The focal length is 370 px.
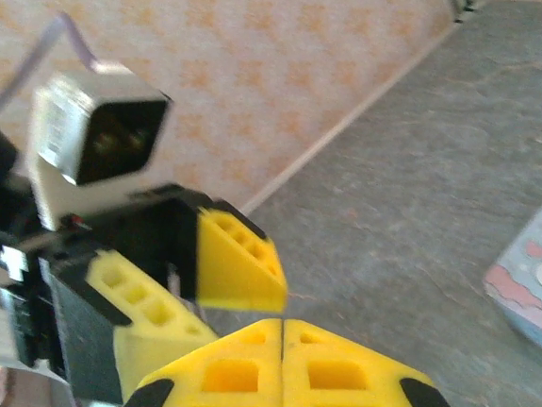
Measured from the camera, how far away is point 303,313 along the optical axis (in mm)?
469

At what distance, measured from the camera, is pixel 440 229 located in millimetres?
419

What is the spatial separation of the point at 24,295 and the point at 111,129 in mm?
76

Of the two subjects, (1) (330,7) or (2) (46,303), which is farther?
(1) (330,7)

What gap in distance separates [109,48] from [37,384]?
0.572m

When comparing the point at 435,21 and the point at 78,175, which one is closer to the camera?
the point at 78,175

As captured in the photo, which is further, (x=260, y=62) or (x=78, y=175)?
(x=260, y=62)

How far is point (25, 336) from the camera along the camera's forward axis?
16.2cm

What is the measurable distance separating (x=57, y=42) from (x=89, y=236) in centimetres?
50.4

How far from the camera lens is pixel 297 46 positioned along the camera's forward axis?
65.1cm

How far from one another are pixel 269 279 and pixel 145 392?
124 mm

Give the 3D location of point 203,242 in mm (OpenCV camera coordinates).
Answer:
(-37, 21, 201)

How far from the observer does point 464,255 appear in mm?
385

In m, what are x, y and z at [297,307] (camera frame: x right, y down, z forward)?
(0.035, 0.135, 0.482)

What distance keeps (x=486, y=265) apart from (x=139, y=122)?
1.172ft

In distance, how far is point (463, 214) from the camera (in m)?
0.413

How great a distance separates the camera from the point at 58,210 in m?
0.171

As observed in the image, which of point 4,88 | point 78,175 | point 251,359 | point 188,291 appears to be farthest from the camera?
point 4,88

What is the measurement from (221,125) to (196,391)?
2.128 ft

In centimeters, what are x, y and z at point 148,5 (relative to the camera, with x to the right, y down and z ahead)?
(-18.4, -29.7, 55.2)

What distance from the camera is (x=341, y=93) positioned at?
72.1cm

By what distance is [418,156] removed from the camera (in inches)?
19.89

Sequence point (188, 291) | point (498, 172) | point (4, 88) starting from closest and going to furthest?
point (188, 291), point (498, 172), point (4, 88)
